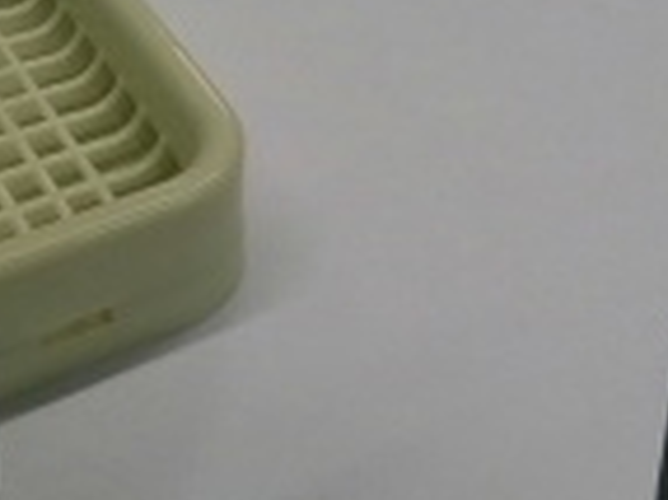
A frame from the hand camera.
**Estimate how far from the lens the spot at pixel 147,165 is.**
about 7.6 inches

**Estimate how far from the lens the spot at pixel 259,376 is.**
about 7.4 inches

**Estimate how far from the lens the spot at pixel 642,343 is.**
about 8.1 inches

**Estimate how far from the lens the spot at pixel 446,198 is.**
about 9.0 inches

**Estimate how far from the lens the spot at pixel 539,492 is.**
about 7.1 inches

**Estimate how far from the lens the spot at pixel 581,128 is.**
about 9.8 inches

